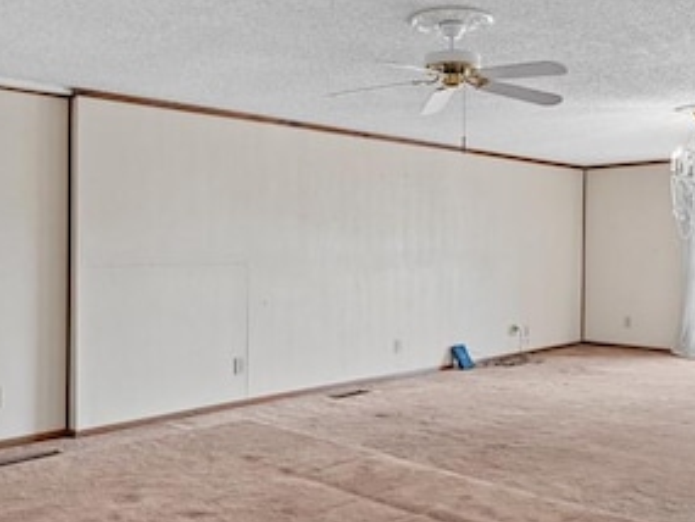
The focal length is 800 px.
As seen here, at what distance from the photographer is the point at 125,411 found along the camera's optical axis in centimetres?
593

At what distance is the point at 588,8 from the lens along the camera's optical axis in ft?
11.2

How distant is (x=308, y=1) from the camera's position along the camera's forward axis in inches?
137

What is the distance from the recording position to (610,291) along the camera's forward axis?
384 inches

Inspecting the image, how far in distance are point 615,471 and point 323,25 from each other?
2879mm

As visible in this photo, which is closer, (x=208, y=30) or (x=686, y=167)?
(x=208, y=30)

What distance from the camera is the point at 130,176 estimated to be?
234 inches

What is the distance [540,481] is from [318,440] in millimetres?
1383

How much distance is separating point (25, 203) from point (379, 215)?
3.22 metres

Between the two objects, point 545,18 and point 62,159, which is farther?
point 62,159

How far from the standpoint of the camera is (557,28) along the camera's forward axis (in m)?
3.71

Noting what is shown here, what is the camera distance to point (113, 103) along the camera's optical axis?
19.2 ft

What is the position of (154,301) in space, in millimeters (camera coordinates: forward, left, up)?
(6070, 1376, -294)

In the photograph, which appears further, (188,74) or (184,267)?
(184,267)

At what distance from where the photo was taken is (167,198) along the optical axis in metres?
6.14

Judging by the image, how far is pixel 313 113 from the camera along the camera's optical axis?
6.45 metres

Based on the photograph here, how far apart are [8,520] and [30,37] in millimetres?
2362

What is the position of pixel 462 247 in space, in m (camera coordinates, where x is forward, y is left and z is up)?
(8.55, -1.26, 0.15)

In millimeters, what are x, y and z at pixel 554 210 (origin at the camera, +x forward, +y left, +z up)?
(9661, -2590, 622)

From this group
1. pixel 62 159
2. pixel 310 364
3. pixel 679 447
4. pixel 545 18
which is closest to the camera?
pixel 545 18

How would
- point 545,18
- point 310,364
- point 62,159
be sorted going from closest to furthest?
point 545,18
point 62,159
point 310,364

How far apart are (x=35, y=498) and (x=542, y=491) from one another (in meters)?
2.41

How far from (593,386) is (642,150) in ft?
9.16
